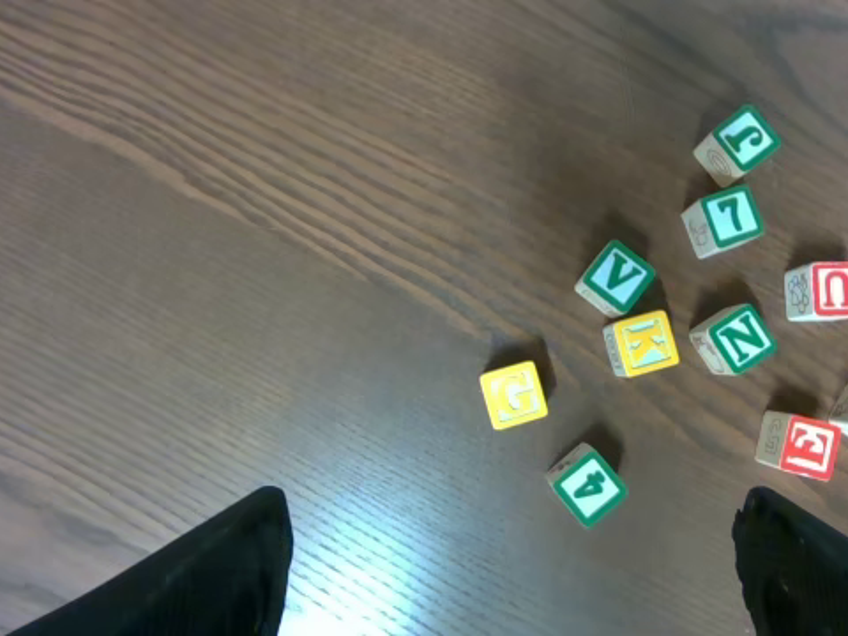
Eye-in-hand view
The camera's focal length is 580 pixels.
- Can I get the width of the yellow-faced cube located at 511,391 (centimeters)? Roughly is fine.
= 3
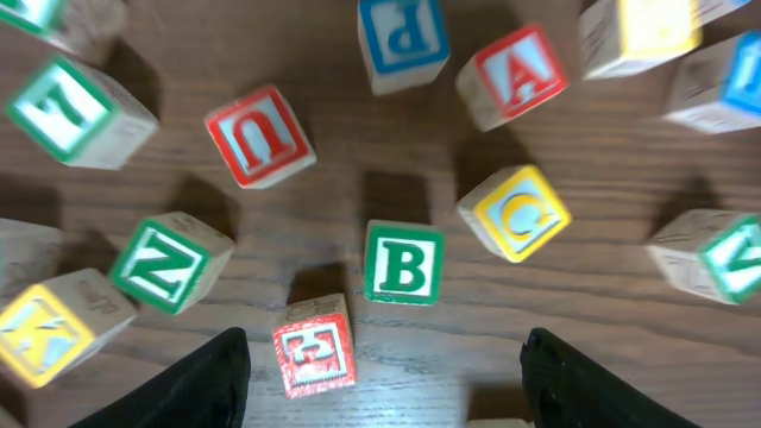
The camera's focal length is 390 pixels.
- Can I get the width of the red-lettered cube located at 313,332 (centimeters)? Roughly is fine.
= 3
